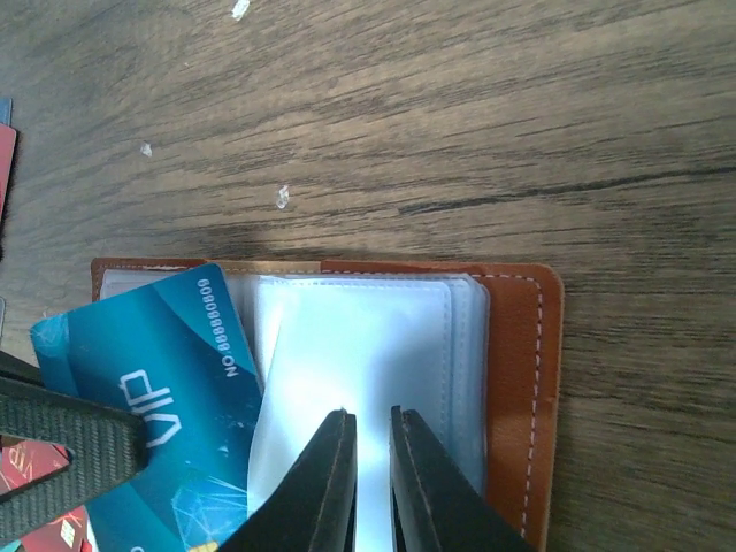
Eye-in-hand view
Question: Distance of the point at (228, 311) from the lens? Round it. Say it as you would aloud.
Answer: Twelve centimetres.

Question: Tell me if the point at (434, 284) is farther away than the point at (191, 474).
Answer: No.

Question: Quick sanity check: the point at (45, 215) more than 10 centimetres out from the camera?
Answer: Yes.

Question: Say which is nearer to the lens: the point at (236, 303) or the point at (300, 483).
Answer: The point at (300, 483).

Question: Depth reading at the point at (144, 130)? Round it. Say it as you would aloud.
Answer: Seventeen centimetres.

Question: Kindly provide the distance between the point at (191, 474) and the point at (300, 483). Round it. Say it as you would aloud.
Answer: Seven centimetres.

